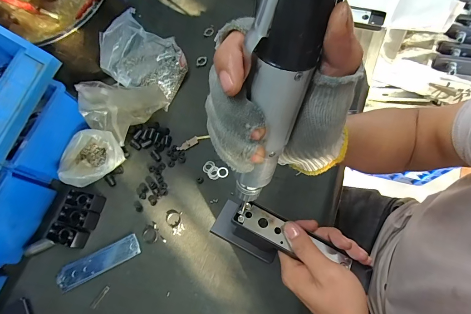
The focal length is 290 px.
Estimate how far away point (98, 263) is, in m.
0.474
